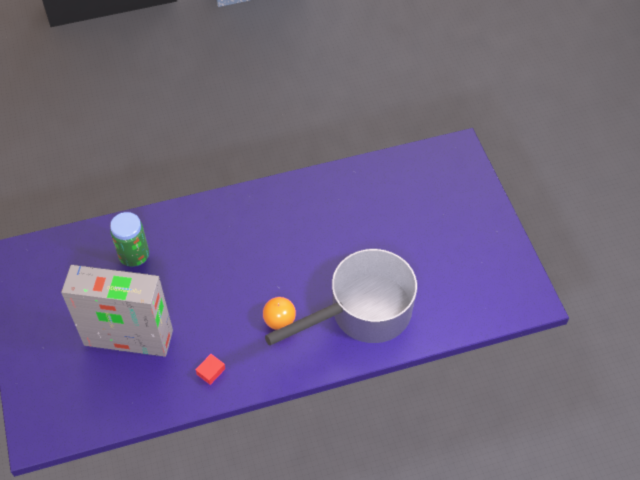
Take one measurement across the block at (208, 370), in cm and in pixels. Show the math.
Physical size ≈ 4.9 cm
Edges: (202, 378), (218, 360)
Size in the image = √((218 − 202)² + (378 − 360)²) = 24 px
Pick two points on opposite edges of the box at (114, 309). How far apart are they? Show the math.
Physical size ≈ 20.2 cm
Edges: (66, 303), (169, 317)
Size in the image = √((169 − 66)² + (317 − 303)²) = 104 px
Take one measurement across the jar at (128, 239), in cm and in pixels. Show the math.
Physical size ≈ 6.3 cm
Edges: (114, 243), (144, 235)
Size in the image = √((144 − 114)² + (243 − 235)²) = 31 px
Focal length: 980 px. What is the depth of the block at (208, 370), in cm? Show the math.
Depth = focal length × physical size / size in the image = 980 × 4.9 / 24 = 200.1 cm
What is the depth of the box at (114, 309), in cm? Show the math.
Depth = focal length × physical size / size in the image = 980 × 20.2 / 104 = 190.3 cm
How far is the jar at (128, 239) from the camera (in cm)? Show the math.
Depth = focal length × physical size / size in the image = 980 × 6.3 / 31 = 199.2 cm
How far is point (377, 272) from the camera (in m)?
2.07
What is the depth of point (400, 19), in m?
3.78
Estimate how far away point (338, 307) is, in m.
1.93
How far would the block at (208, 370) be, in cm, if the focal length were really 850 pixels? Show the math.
Depth = focal length × physical size / size in the image = 850 × 4.9 / 24 = 173.5 cm
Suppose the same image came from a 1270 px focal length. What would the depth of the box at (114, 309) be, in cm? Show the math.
Depth = focal length × physical size / size in the image = 1270 × 20.2 / 104 = 246.7 cm
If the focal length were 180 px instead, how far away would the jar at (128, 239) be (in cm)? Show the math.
Depth = focal length × physical size / size in the image = 180 × 6.3 / 31 = 36.6 cm
